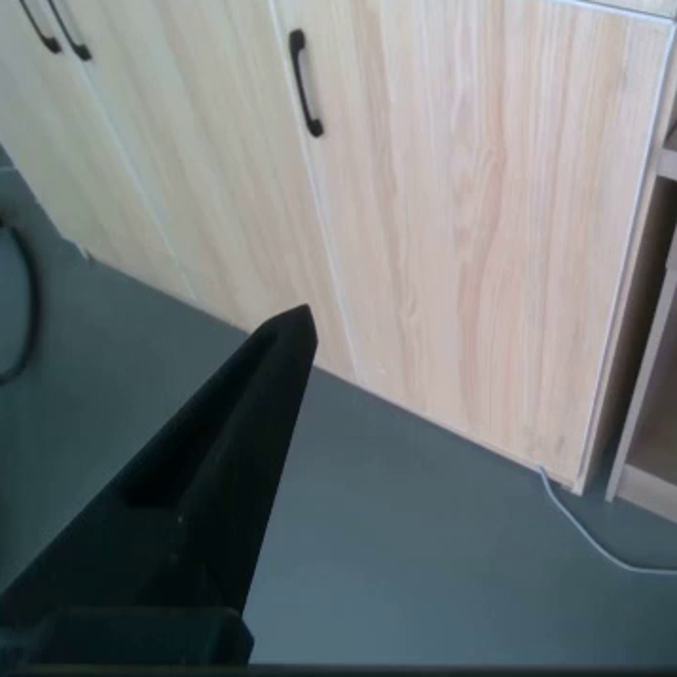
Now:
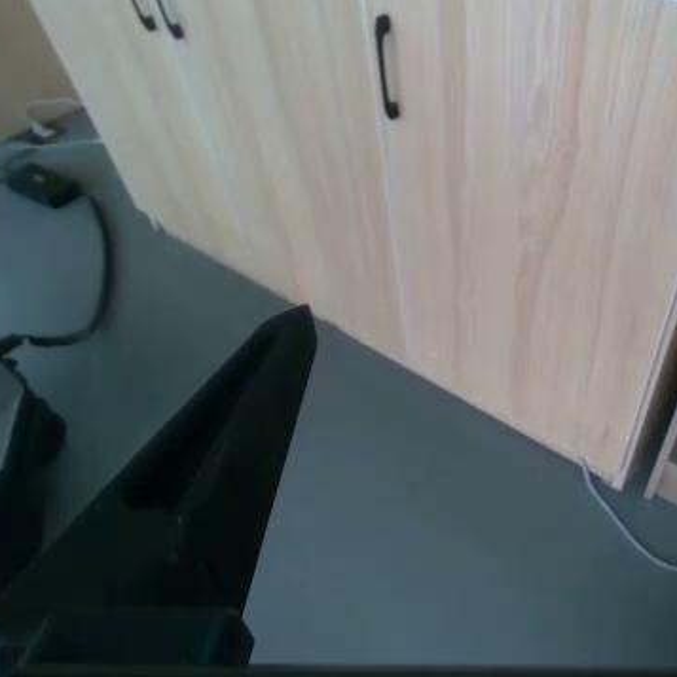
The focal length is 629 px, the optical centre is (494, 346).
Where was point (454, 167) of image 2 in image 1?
[384, 183]
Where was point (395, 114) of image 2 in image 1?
[319, 132]
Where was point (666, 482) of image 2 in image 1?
[625, 485]
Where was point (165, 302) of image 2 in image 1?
[99, 335]
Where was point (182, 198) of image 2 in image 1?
[109, 225]
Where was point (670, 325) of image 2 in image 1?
[614, 331]
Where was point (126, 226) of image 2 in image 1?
[51, 257]
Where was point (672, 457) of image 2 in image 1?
[629, 460]
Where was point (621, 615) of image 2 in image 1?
[588, 623]
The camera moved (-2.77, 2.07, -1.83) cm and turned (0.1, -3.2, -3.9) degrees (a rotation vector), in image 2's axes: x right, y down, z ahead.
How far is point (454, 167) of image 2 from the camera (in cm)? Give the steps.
Same point in image 1: (384, 183)
Lens distortion: small
Without the rotation = (384, 183) rotated by (-0.1, 3.2, 3.9) degrees = (431, 180)
Disparity in x = 431 − 454 = -23 px
Pixels from centre = 431 − 494 = -63 px
Depth = (focal length × move right − pixels from centre × move ahead) ÷ disparity = (629 × (-2.77) − (-63) × (-1.83)) ÷ (-23) = (-1742.33 − 115.29) ÷ (-23) = -1857.62 ÷ (-23) = 80.8 cm
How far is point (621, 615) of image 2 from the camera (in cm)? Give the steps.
Same point in image 1: (588, 623)
Lens distortion: small
Without the rotation = (588, 623) rotated by (-0.1, 3.2, 3.9) degrees = (605, 634)
Disparity in y = 634 − 615 = 19 px
Pixels from centre = 634 − 346 = 288 px
Depth = (focal length × move down − pixels from centre × move ahead) ÷ disparity = (629 × 2.07 − 288 × (-1.83)) ÷ 19 = (1302.03 − (-527.04)) ÷ 19 = 1829.07 ÷ 19 = 96.3 cm
